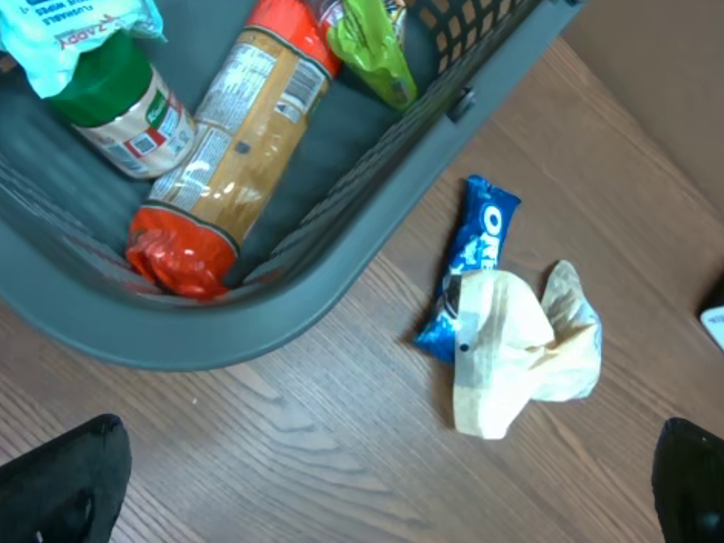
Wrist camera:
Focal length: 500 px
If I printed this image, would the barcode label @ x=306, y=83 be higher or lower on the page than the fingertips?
higher
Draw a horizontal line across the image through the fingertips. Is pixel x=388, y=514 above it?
nope
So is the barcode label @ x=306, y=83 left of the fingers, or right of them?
left
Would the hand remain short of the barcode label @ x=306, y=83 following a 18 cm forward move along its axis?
yep
